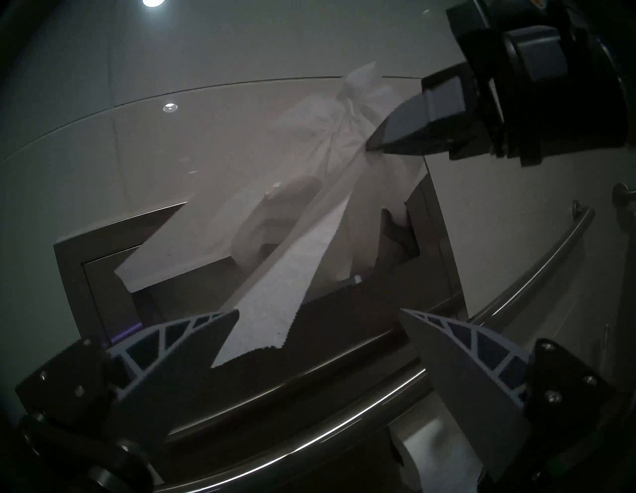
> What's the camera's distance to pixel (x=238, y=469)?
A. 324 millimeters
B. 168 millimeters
B
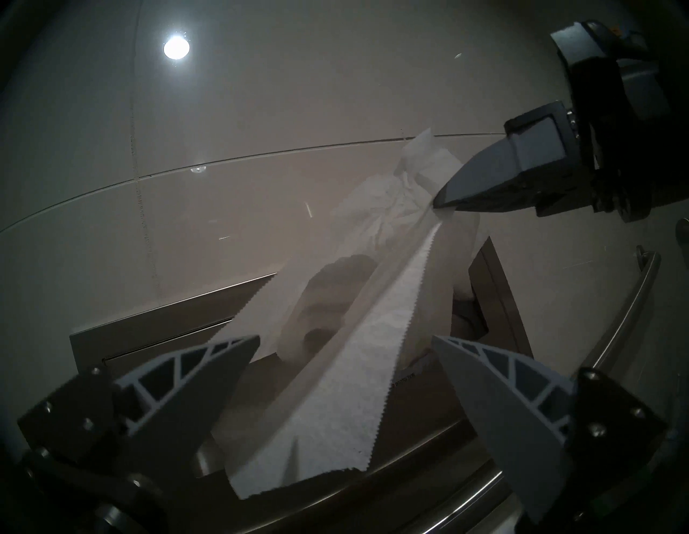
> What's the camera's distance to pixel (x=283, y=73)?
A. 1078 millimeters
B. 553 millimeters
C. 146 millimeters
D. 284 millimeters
D
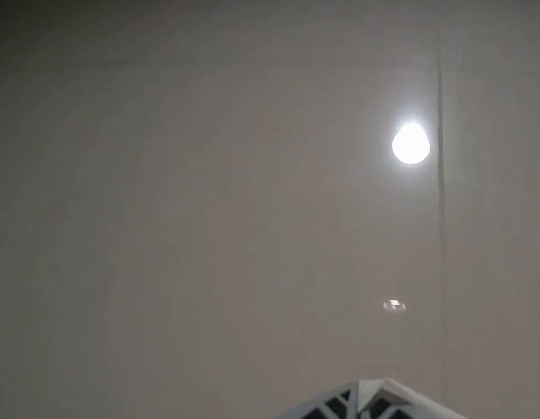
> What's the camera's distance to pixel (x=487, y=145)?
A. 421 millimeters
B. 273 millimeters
A
